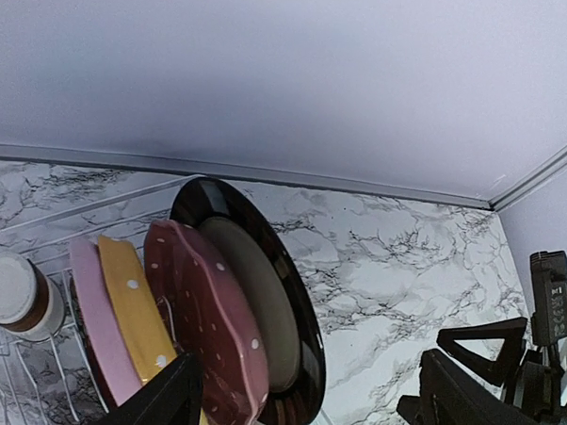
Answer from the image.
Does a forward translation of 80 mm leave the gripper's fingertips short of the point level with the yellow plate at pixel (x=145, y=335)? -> no
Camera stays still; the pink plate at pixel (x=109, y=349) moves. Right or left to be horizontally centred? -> right
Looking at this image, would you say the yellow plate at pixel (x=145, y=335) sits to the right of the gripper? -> no
